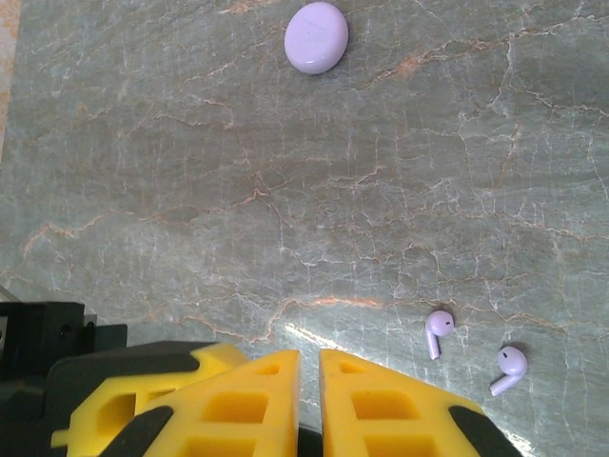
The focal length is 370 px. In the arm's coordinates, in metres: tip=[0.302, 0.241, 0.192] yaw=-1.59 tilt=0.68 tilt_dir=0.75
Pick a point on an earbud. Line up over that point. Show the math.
Earbud: pixel (512, 362)
Spot straight below the gripper: (439, 281)
Gap right in the picture ≈ 0.044 m
Gap up in the picture ≈ -0.044 m
Picture right, in the arm's axes = (cos(yaw), sin(yaw)) = (cos(-1.59), sin(-1.59)) = (-0.019, -1.000)
Picture up, in the arm's axes = (-sin(yaw), cos(yaw)) = (1.000, -0.019)
Move = gap right × picture right + gap up × picture up = 0.044 × (-0.019, -1.000) + (-0.044) × (1.000, -0.019) = (-0.045, -0.043) m
Goal = tip + move = (0.302, 0.241) + (-0.045, -0.043) = (0.257, 0.198) m
Length of the move = √((-0.045)² + (-0.043)²) = 0.062 m
Lined up already (within 0.02 m)? 0.062 ≥ 0.02, so no
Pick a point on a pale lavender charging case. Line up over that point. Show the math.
Pale lavender charging case: pixel (318, 30)
Spot straight below the gripper: (439, 281)
Gap right in the picture ≈ -0.075 m
Gap up in the picture ≈ 0.177 m
Picture right, in the arm's axes = (cos(yaw), sin(yaw)) = (cos(-1.59), sin(-1.59)) = (-0.019, -1.000)
Picture up, in the arm's axes = (-sin(yaw), cos(yaw)) = (1.000, -0.019)
Move = gap right × picture right + gap up × picture up = -0.075 × (-0.019, -1.000) + 0.177 × (1.000, -0.019) = (0.178, 0.072) m
Goal = tip + move = (0.302, 0.241) + (0.178, 0.072) = (0.480, 0.313) m
Length of the move = √(0.178² + 0.072²) = 0.192 m
Lined up already (within 0.02 m)? 0.192 ≥ 0.02, so no
